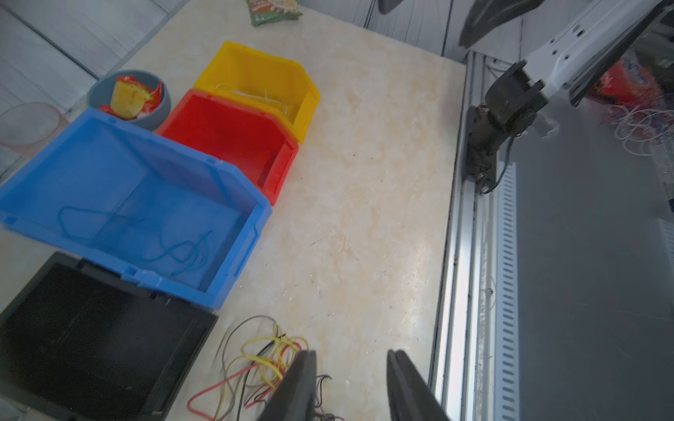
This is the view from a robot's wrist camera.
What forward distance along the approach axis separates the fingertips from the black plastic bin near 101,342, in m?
about 0.140 m

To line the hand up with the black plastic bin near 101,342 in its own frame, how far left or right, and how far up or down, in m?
left: 0.309 m, down: 0.173 m

